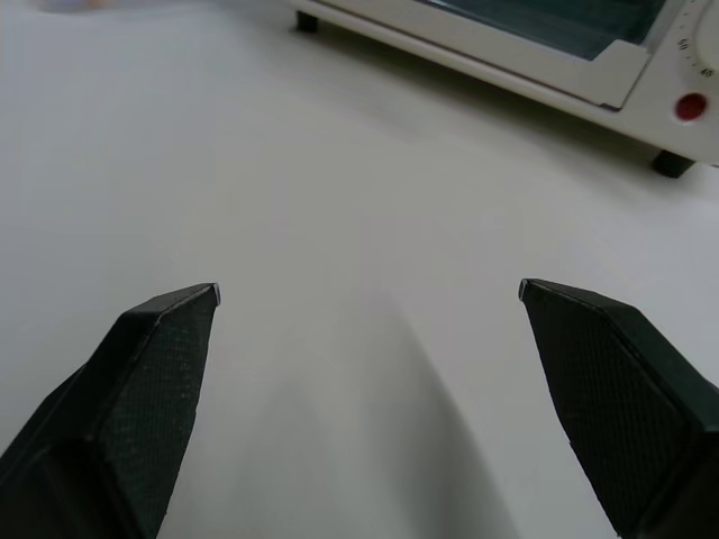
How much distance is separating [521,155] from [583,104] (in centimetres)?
4.6

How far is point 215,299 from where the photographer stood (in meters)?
0.10

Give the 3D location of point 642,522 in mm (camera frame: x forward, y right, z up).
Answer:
(63, 42, -37)

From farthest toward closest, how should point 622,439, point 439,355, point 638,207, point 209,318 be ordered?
point 638,207 > point 439,355 > point 209,318 > point 622,439

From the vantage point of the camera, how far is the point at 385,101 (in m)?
0.28

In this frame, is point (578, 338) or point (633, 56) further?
point (633, 56)

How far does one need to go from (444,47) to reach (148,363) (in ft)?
0.89

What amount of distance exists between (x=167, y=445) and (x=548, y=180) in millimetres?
219

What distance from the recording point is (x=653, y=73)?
224 millimetres

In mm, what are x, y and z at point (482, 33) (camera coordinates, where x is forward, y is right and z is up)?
(257, 76, 137)

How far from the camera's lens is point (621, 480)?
0.07 m

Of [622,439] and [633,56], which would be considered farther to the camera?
[633,56]

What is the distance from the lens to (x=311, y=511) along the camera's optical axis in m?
0.10

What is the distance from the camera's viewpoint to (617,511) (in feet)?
0.22

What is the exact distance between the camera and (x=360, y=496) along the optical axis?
10.7cm

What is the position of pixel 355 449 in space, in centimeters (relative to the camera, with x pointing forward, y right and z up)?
(11.6, 0.1, -4.8)

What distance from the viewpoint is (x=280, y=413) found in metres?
0.12

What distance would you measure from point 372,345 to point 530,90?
199 mm

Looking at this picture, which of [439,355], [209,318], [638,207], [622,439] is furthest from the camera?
[638,207]

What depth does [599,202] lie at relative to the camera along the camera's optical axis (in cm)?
21.9

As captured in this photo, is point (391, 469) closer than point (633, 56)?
Yes

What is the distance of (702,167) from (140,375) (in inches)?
12.23

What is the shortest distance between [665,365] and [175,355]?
78mm
